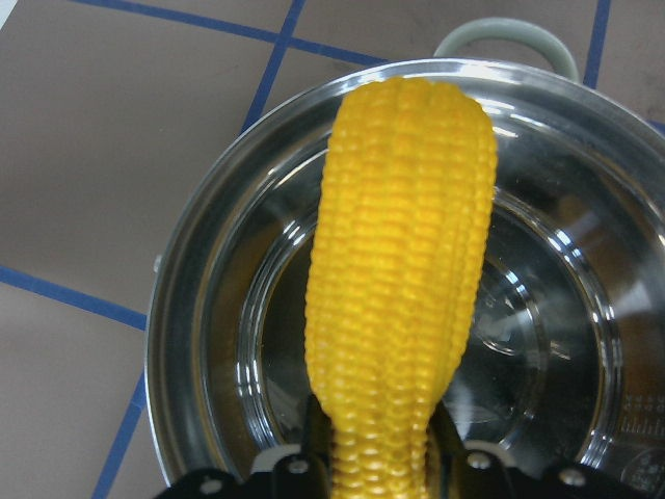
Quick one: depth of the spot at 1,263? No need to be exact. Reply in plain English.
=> By my estimate, the spot at 1,263 is 34 cm from the camera.
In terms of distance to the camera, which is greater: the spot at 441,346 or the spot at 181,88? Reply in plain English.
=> Given the spot at 441,346 and the spot at 181,88, the farther one from the lens is the spot at 181,88.
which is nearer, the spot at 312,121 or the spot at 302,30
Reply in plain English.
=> Depth-wise, of the spot at 312,121 and the spot at 302,30, the nearer is the spot at 312,121.
